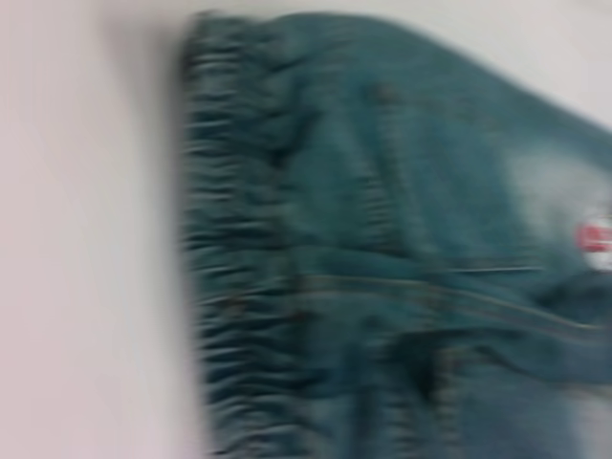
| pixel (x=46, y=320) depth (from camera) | 22.5 cm. |
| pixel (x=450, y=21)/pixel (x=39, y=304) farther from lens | Pixel (x=450, y=21). |
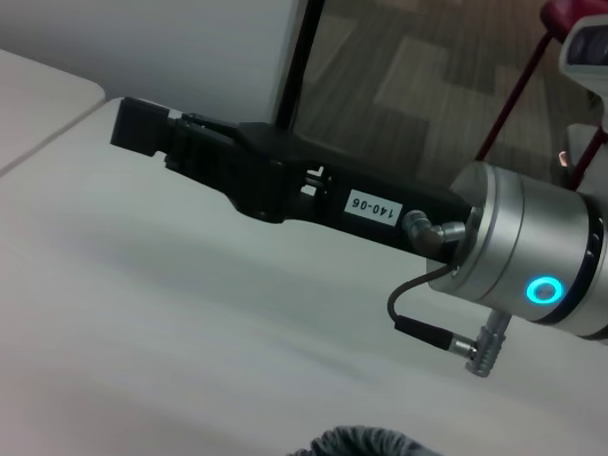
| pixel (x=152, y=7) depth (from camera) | 69.5 cm. |
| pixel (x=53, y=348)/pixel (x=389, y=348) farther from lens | Pixel (x=389, y=348). |
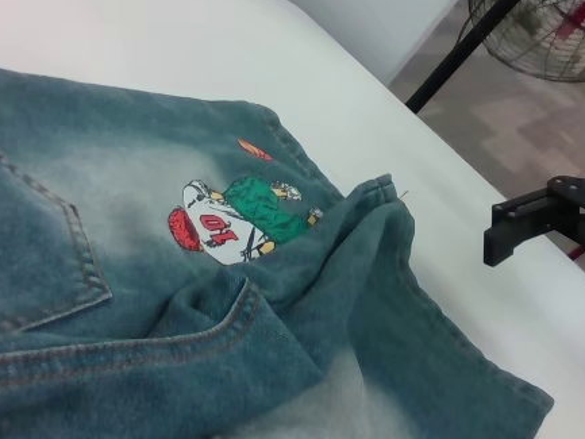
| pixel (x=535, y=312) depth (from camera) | 67.9 cm. |
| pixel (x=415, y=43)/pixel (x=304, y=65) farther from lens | Pixel (x=415, y=43). |
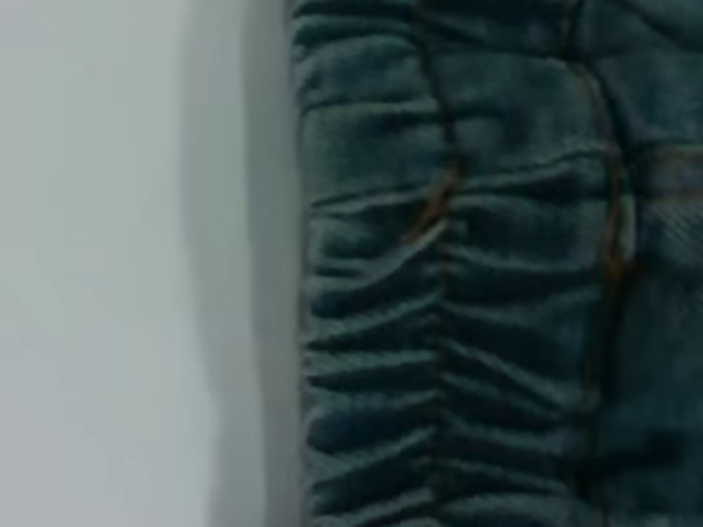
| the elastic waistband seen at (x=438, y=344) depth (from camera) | 21.6 cm. |
